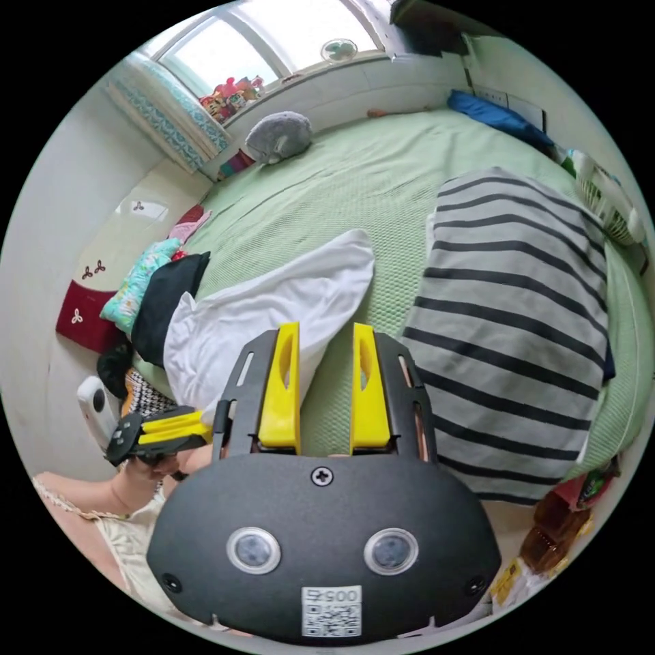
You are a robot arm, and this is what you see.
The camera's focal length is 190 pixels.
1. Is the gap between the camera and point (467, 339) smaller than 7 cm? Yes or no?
no
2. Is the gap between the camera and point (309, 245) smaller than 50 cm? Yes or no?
yes
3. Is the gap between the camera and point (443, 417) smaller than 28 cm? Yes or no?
yes
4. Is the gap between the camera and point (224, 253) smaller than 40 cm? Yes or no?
no
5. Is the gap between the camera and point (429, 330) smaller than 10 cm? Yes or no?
no
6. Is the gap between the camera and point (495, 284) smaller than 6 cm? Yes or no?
no
